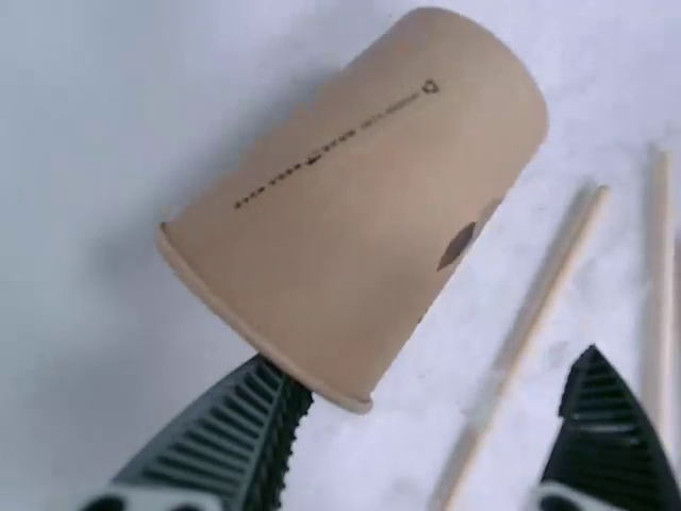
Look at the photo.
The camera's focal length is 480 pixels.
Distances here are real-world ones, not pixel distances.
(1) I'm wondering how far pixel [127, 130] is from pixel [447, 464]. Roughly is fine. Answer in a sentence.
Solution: The distance is about 151 mm.
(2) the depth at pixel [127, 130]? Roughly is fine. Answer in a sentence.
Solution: I'd say 151 mm.
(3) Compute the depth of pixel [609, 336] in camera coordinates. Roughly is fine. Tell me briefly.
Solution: Roughly 156 mm.
